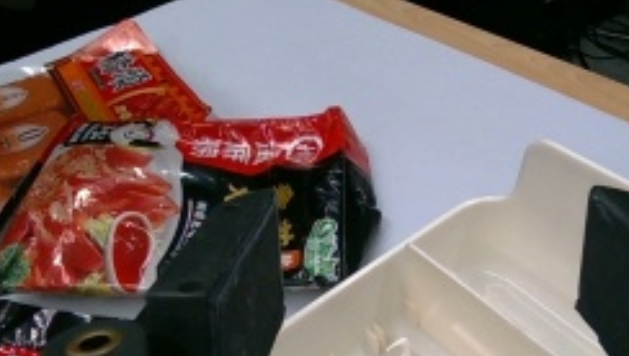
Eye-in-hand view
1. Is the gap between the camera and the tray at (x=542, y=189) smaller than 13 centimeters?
no
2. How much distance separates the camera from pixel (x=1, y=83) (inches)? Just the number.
20.9
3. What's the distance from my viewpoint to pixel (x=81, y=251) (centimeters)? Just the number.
31.0
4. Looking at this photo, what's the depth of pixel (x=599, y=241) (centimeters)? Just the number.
8.6
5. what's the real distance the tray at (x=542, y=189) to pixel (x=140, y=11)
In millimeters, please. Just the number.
1316
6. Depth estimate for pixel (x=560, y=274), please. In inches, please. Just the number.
10.1
